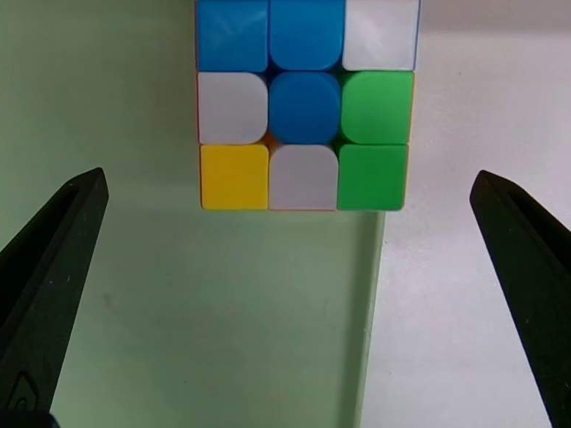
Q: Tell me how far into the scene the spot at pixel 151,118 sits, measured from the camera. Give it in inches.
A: 7.2 in
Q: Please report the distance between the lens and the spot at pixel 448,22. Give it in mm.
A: 184 mm
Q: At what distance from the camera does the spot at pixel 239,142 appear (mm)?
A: 127 mm
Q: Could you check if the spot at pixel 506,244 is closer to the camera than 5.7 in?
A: yes
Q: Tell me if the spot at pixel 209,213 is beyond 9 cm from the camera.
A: yes
